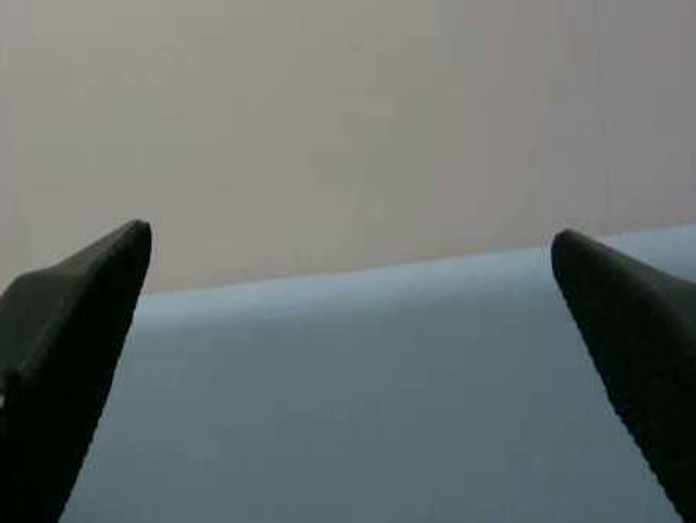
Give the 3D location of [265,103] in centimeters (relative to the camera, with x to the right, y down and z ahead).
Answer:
(-9.2, -13.2, 56.4)

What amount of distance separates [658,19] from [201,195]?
1.582ft

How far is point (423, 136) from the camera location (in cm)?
53.5

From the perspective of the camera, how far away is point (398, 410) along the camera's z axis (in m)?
0.45

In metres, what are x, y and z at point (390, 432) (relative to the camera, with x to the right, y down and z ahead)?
(0.037, 0.112, 0.456)

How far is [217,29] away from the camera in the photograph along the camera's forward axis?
0.56 metres

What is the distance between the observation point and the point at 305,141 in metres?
0.56

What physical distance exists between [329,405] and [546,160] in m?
0.28

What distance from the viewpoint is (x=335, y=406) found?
462mm

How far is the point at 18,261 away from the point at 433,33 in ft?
1.88

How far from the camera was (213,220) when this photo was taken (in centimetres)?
59.2

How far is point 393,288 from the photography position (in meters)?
0.45

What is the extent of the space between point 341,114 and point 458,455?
0.923 feet

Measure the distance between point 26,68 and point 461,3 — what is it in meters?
0.53

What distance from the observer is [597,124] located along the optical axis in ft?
1.65

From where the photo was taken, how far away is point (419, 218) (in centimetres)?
54.5

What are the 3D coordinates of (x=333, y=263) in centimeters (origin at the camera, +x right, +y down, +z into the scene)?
(-1.7, 0.1, 56.8)

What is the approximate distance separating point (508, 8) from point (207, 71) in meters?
0.33
